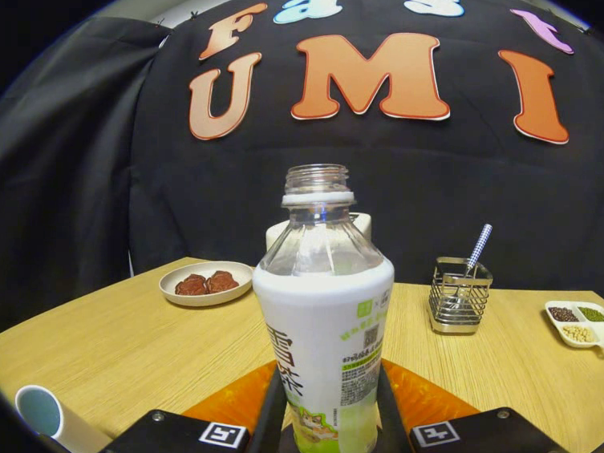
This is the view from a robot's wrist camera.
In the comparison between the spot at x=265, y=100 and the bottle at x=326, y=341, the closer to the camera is the bottle at x=326, y=341.
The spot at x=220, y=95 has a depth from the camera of 596 millimeters.
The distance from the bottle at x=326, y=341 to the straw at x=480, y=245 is 368 millimeters.
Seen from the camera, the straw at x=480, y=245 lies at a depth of 338 millimeters.
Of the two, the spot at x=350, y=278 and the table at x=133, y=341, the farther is the table at x=133, y=341.
